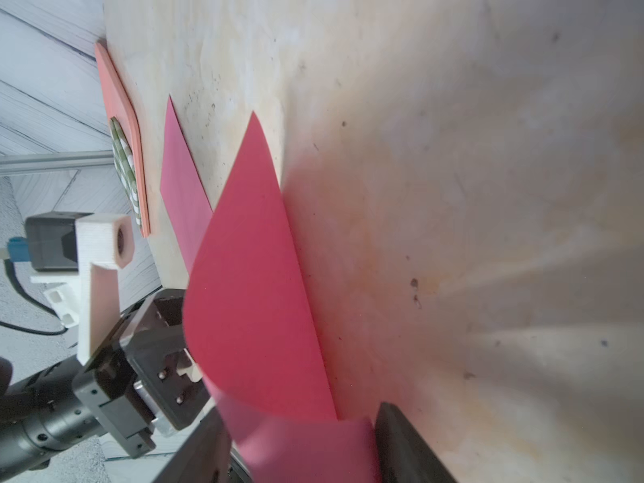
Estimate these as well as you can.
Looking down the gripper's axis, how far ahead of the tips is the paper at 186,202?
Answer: Approximately 25.2 centimeters
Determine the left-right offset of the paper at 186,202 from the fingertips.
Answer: Left by 14.6 centimeters
